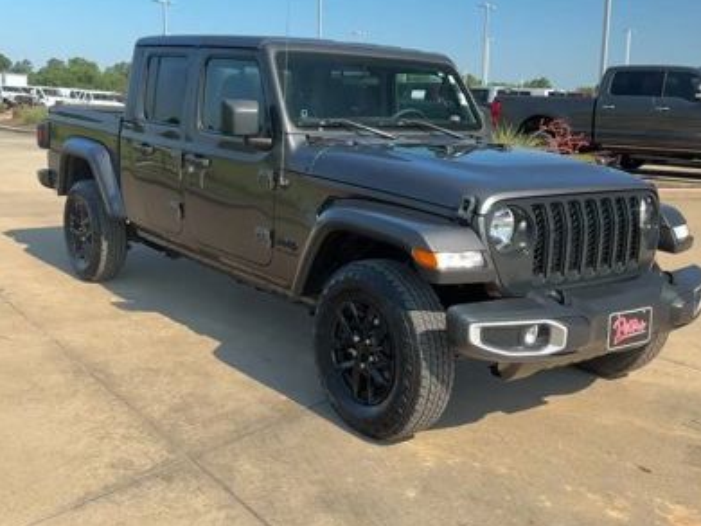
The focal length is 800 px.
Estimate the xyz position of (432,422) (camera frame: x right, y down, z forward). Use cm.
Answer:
(36, 70, 354)

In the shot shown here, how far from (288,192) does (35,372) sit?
170 cm

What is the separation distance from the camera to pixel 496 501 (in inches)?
125

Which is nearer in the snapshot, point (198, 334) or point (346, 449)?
point (346, 449)

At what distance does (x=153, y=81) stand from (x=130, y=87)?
0.32 meters

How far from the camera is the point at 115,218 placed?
5982mm

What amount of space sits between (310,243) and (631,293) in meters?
1.54

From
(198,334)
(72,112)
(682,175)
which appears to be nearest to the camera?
(198,334)

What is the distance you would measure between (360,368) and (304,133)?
135 centimetres

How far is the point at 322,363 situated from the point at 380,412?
0.47m

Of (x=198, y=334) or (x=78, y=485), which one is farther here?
(x=198, y=334)

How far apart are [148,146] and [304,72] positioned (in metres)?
1.54

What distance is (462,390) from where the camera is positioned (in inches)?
171

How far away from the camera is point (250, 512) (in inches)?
119

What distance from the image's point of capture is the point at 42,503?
303cm

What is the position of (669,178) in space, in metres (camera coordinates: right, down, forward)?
(5.93, -1.57, 14.88)

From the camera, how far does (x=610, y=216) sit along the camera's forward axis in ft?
12.5

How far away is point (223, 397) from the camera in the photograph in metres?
4.13

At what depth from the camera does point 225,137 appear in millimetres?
4760

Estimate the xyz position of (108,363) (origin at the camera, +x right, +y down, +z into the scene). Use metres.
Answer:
(-1.38, 0.57, 4.56)

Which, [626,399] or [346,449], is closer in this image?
[346,449]

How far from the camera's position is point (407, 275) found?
3.52 metres

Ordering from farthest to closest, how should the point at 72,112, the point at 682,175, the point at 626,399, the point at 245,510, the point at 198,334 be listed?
the point at 682,175, the point at 72,112, the point at 198,334, the point at 626,399, the point at 245,510
